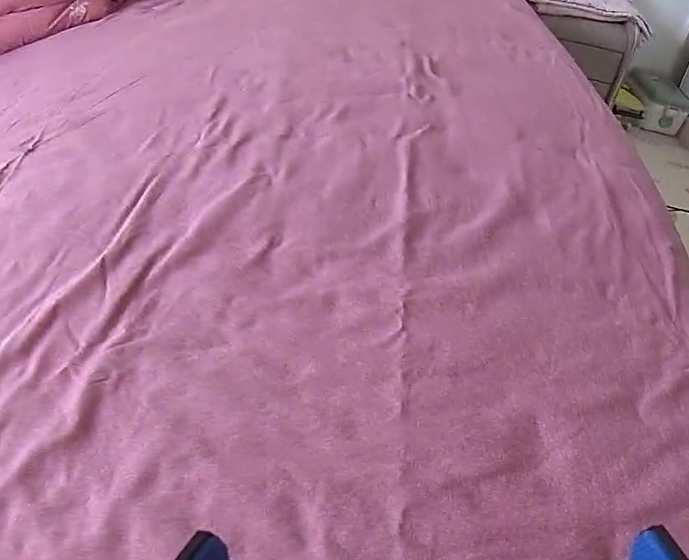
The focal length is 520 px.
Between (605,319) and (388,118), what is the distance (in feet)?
1.330

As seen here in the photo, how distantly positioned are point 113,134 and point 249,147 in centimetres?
24.5

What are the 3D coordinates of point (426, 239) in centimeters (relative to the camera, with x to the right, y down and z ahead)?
(8.4, -4.3, 53.2)

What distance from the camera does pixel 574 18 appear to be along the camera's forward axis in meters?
1.419

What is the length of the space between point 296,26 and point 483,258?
73.4 centimetres

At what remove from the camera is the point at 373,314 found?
470 millimetres

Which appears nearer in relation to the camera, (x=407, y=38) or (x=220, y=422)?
(x=220, y=422)

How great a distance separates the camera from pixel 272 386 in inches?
16.65

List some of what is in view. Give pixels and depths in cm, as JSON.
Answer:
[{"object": "pink sheet", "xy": [304, 267], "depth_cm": 51.3}]

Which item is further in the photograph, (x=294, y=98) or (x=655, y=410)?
(x=294, y=98)

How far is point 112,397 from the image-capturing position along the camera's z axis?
0.420m

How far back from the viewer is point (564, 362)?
0.432 m

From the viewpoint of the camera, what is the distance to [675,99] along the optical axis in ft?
5.579

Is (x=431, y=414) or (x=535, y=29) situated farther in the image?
(x=535, y=29)

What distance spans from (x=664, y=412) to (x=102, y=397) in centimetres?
51.4

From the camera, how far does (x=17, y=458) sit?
1.238 ft

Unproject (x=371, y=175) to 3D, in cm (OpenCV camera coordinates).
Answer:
(2.9, -12.4, 60.4)

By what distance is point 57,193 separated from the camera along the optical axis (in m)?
0.629
